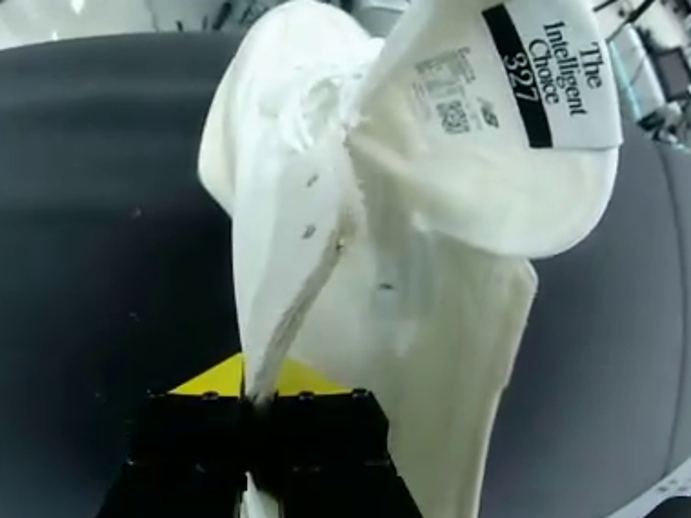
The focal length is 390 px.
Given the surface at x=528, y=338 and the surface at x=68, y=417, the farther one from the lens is the surface at x=528, y=338.
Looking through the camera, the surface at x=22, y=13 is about 85.3 centimetres away.
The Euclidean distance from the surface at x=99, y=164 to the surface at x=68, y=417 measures 15.3 centimetres.
